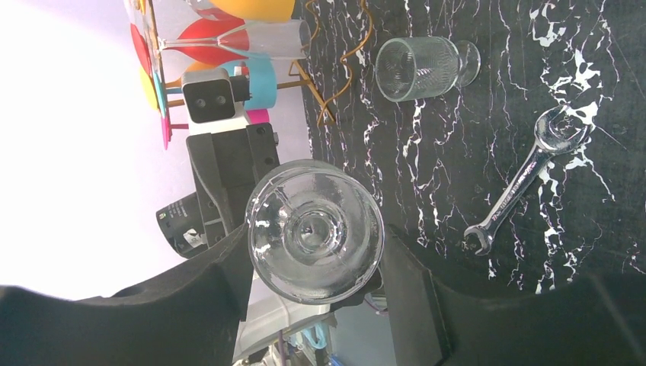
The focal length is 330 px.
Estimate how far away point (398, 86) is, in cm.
38.4
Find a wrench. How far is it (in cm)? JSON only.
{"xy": [552, 144], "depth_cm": 33.9}
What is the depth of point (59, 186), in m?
0.67
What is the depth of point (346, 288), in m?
0.14
